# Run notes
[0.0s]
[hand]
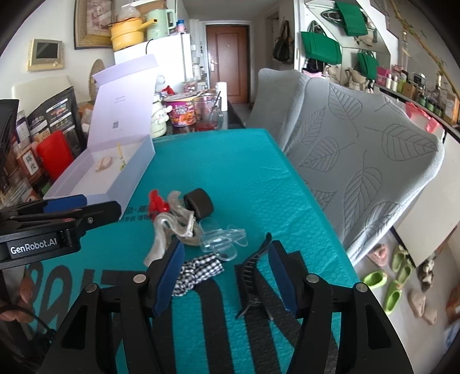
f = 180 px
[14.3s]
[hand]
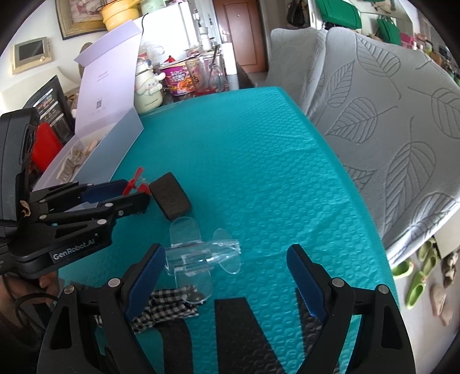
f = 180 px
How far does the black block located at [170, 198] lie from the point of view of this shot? 5.8 inches
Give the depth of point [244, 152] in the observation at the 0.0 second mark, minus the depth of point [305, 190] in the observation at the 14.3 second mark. 8.9 inches
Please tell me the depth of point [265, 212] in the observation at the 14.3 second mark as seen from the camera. 6.2 inches
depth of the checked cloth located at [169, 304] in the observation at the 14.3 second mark 3.9 inches
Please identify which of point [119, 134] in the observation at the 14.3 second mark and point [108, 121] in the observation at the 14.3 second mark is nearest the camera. point [119, 134] in the observation at the 14.3 second mark
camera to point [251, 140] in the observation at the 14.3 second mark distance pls 8.7 inches
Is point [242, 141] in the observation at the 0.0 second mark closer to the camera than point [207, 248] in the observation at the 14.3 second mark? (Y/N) N
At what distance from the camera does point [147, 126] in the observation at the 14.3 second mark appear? 12.9 inches
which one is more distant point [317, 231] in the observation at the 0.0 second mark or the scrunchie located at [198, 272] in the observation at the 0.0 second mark point [317, 231] in the observation at the 0.0 second mark
